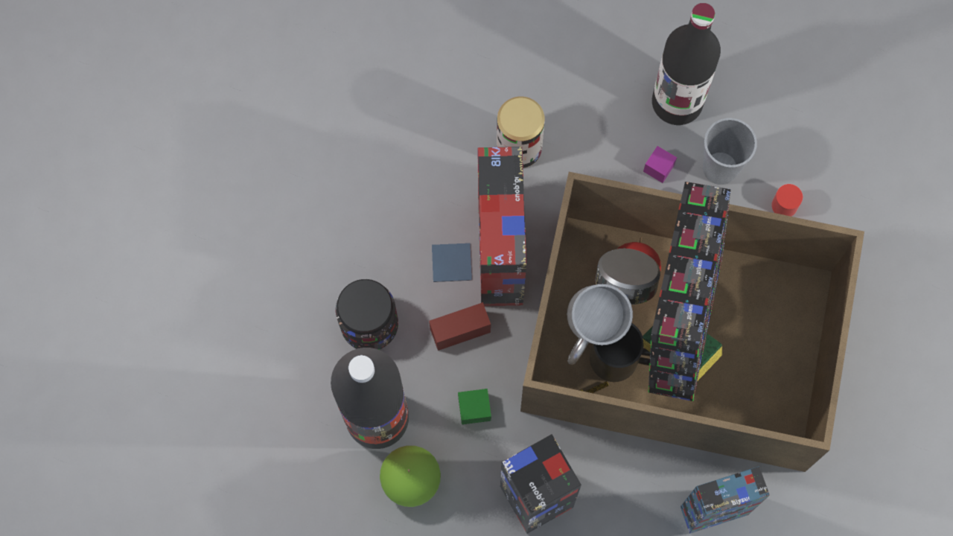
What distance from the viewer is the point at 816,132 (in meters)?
2.43

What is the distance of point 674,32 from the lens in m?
2.26

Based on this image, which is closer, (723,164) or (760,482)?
(760,482)

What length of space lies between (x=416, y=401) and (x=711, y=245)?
1.619 feet

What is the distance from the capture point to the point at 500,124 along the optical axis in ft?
7.57

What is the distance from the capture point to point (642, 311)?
235.2 cm

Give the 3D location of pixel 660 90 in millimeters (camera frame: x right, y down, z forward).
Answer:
(261, -251, 2360)

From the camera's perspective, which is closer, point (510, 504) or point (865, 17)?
point (510, 504)

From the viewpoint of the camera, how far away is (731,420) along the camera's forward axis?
2.31 m

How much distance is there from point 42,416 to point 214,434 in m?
0.24

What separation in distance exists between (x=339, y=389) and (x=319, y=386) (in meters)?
0.26

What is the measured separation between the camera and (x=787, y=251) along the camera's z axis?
2.33m

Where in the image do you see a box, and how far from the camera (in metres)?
[501,225], 2.175 metres

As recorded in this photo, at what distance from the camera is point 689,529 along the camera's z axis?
225.9cm

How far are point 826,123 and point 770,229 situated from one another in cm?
26.5

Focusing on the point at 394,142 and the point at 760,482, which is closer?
the point at 760,482

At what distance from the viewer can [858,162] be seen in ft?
7.93

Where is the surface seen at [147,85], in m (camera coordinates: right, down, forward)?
(-0.486, -0.269, 2.456)

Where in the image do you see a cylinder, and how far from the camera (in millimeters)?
(787, 199), 2358 millimeters
